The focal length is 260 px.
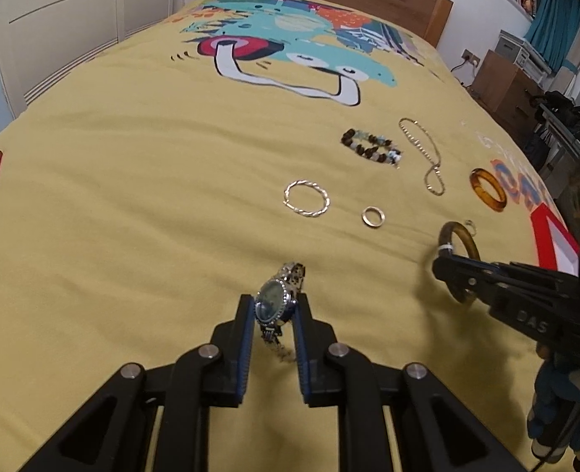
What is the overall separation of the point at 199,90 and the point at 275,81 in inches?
4.52

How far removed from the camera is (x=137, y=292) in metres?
0.151

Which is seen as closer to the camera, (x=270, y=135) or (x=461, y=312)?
(x=461, y=312)

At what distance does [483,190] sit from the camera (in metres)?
0.298

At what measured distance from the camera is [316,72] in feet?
1.273

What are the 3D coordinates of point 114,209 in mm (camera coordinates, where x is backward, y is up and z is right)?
(-180, 23, -147)

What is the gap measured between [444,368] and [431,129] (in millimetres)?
360

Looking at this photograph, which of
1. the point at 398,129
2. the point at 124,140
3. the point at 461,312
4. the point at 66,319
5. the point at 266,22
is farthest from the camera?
the point at 266,22

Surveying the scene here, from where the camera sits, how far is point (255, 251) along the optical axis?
0.185 metres

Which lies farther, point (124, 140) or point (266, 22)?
point (266, 22)

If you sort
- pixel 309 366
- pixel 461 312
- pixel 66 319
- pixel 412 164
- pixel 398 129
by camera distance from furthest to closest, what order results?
pixel 398 129 → pixel 412 164 → pixel 461 312 → pixel 66 319 → pixel 309 366

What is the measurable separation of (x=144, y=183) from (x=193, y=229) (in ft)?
0.233

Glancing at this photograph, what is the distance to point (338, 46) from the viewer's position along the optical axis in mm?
598

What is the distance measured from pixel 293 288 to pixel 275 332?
0.071 feet

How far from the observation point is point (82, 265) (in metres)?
0.149

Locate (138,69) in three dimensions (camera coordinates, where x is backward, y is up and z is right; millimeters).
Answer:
(-342, 310, -274)

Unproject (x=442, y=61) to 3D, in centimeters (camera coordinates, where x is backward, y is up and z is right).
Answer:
(-96.4, 92.0, 83.1)

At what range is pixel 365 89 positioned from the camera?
1.262 feet

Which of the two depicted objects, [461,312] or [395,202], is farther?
[395,202]

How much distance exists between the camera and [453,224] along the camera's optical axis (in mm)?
197

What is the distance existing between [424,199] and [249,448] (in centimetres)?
27.5

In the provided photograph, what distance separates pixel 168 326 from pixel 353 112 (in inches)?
13.29

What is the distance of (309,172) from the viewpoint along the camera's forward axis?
0.238 m
